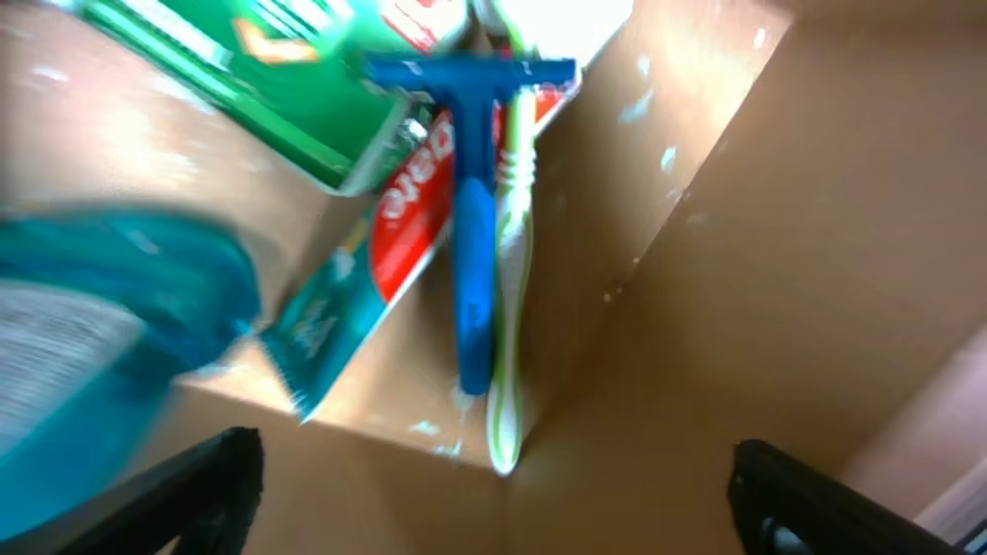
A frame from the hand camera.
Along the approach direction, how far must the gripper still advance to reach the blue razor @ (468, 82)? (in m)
0.036 m
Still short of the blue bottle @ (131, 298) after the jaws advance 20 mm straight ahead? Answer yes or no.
yes
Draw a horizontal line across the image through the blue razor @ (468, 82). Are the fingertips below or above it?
below
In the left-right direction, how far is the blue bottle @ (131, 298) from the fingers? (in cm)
9.3 cm left
